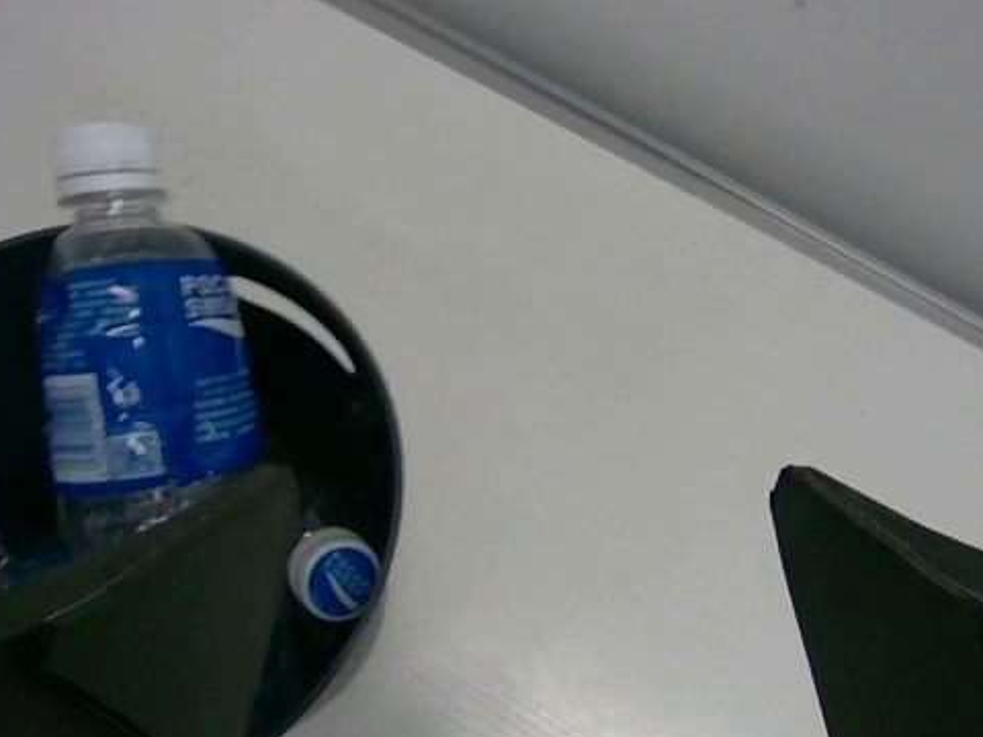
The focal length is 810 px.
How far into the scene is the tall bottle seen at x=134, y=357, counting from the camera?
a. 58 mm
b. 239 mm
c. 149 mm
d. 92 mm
b
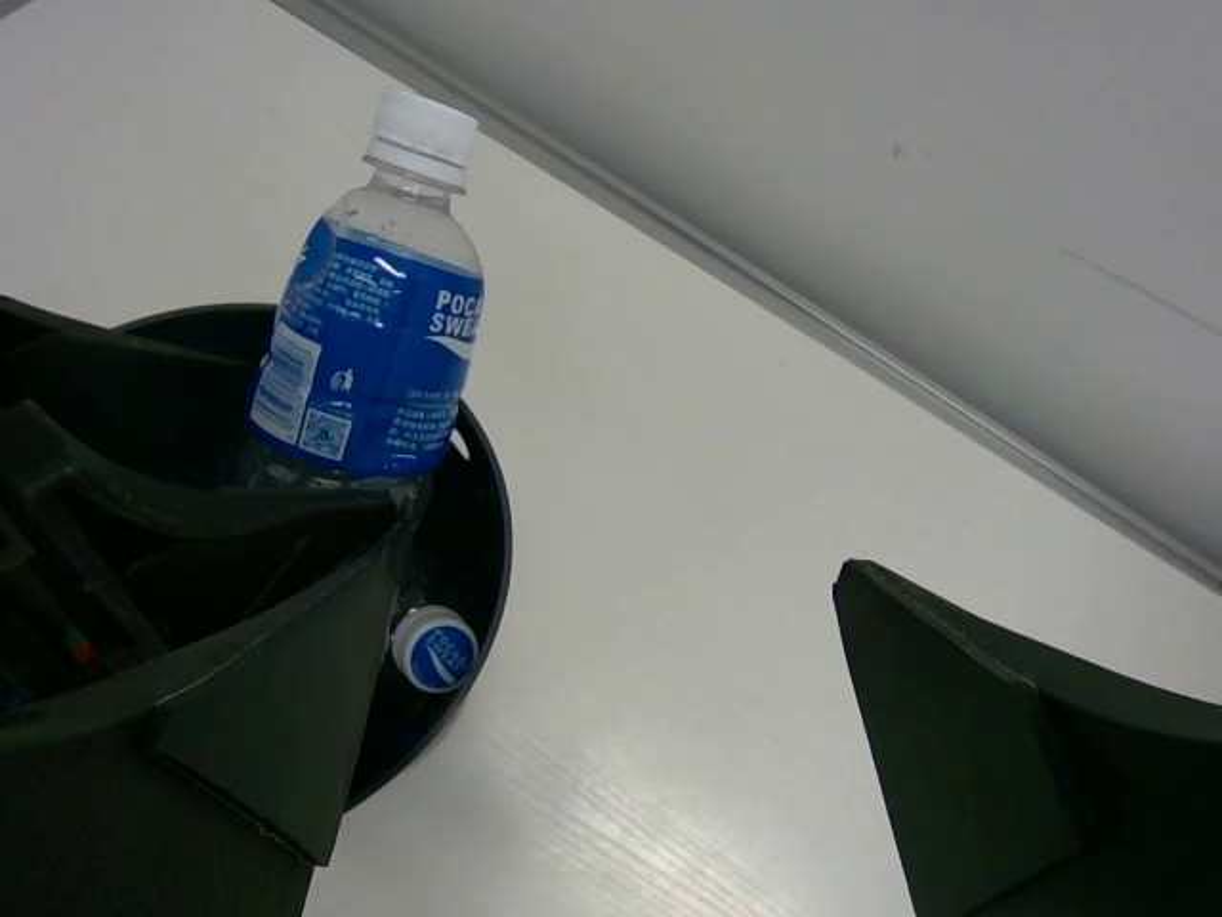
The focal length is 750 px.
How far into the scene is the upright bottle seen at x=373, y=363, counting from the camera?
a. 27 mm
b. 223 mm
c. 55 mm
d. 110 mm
b
